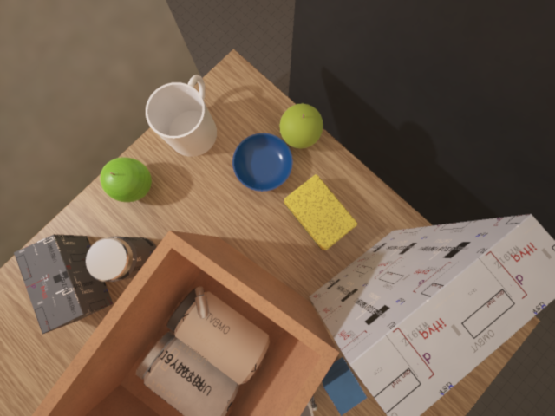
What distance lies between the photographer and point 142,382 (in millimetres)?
453

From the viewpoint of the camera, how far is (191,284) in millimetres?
473

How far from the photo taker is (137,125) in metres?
0.854

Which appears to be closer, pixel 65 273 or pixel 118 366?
pixel 118 366

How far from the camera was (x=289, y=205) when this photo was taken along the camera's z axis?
1.506 ft

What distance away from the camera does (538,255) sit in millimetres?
217

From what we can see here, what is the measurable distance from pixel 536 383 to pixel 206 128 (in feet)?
5.238

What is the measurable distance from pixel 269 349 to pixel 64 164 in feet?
2.398

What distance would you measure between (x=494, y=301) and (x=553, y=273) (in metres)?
0.053

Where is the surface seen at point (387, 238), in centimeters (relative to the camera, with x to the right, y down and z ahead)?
(18.7, 5.2, 46.5)

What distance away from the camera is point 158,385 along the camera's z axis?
15.05 inches

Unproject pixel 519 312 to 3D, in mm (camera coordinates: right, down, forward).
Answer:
(187, 81, 212)

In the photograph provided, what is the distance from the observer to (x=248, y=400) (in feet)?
1.284

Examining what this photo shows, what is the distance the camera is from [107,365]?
317 millimetres

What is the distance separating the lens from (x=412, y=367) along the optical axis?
20.6 cm

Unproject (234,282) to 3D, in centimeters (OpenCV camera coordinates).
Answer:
(-4.1, 7.1, 26.3)

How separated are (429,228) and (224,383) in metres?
0.364

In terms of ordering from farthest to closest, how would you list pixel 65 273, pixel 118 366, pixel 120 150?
1. pixel 120 150
2. pixel 65 273
3. pixel 118 366

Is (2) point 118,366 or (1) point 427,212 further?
(1) point 427,212

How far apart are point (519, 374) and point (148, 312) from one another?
1500mm

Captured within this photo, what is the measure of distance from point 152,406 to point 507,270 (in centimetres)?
53.0

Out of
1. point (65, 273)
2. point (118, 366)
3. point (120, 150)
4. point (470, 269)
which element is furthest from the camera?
point (120, 150)
